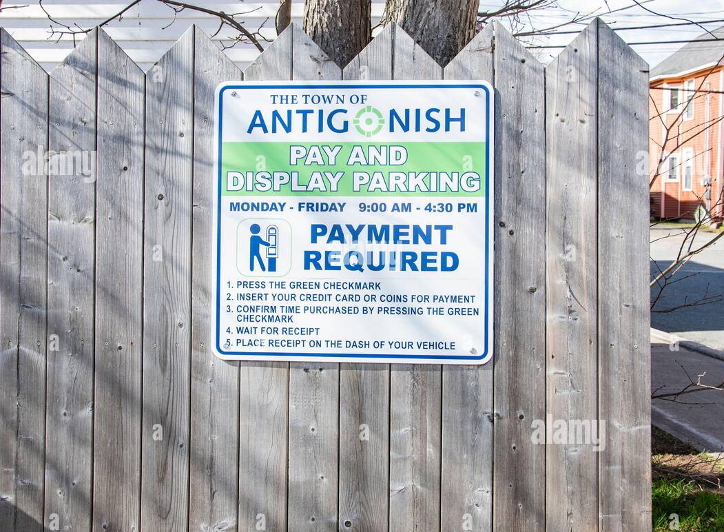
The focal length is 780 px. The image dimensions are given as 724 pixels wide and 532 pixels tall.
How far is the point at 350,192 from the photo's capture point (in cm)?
321

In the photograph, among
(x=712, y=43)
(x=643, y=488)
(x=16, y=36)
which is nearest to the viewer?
(x=643, y=488)

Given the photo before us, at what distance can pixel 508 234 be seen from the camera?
10.5 ft

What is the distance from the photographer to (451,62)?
323cm

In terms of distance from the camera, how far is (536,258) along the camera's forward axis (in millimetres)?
3181

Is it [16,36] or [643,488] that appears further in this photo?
[16,36]

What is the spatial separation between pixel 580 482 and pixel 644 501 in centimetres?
27

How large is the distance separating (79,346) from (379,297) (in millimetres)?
1312

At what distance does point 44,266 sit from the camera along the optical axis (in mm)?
3382

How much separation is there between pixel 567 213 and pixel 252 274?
132 centimetres

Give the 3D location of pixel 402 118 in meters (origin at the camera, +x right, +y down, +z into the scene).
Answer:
(0.17, -0.60, 3.22)

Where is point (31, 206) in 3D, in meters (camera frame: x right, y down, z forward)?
(-1.43, -0.26, 3.39)

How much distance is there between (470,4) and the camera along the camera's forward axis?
12.1 feet

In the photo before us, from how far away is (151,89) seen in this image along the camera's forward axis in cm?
335

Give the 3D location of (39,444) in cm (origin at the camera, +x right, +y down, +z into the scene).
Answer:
(-139, 77, 336)

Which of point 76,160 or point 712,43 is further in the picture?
point 712,43

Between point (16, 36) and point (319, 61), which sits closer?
point (319, 61)

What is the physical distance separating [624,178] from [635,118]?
242 millimetres

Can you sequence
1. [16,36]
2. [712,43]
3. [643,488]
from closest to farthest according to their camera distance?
1. [643,488]
2. [16,36]
3. [712,43]

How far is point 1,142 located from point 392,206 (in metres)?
1.73

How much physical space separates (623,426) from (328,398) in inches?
47.6

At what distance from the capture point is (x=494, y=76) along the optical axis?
126 inches

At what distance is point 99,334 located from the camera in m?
3.34
